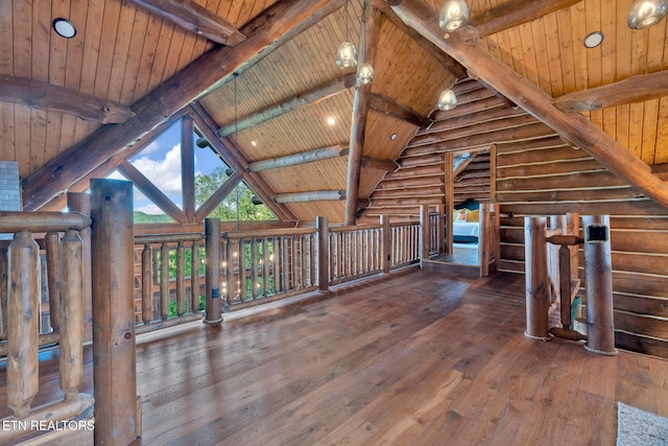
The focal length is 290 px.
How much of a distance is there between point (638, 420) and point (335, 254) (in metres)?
3.25

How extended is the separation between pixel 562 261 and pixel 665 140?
3.30 metres

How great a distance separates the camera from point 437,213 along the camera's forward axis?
247 inches

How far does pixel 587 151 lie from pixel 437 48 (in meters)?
3.11

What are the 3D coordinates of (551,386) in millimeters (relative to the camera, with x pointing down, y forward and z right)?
(1025, 1826, 1362)

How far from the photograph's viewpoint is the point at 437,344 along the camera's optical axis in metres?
2.42

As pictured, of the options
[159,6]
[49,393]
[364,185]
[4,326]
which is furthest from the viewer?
[364,185]

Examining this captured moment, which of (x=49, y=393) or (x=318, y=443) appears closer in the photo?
(x=318, y=443)

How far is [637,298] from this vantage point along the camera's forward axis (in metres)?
4.47

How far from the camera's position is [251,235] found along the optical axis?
3.21 metres

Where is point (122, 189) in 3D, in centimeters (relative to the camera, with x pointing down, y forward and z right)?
(-15, 130, -94)

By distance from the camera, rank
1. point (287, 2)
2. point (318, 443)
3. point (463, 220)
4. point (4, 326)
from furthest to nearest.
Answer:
point (463, 220) > point (287, 2) > point (4, 326) > point (318, 443)

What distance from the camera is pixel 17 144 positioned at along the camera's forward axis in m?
4.33

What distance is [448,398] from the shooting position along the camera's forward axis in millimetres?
1719

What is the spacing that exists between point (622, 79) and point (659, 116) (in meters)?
0.81

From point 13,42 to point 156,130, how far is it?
402cm

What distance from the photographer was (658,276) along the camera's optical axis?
4.35m

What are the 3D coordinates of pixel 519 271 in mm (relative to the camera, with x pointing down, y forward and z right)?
(892, 5422, 3442)

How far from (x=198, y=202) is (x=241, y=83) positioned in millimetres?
3571

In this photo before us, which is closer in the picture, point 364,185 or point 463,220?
point 364,185

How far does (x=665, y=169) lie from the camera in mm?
4148

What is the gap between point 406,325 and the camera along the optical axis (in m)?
2.83

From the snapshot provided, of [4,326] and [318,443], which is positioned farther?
[4,326]
